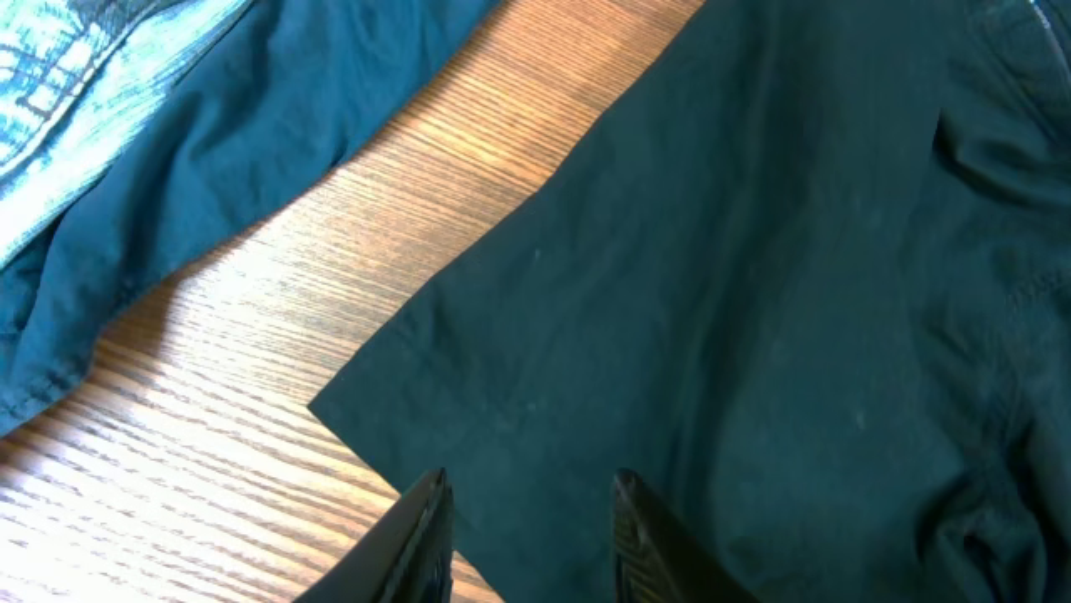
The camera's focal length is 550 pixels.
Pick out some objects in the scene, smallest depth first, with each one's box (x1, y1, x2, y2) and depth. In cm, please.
1. blue denim garment: [0, 0, 251, 266]; 17.2 cm
2. dark green cloth: [0, 0, 495, 436]; 21.0 cm
3. dark green cloth: [311, 0, 1071, 601]; 25.5 cm

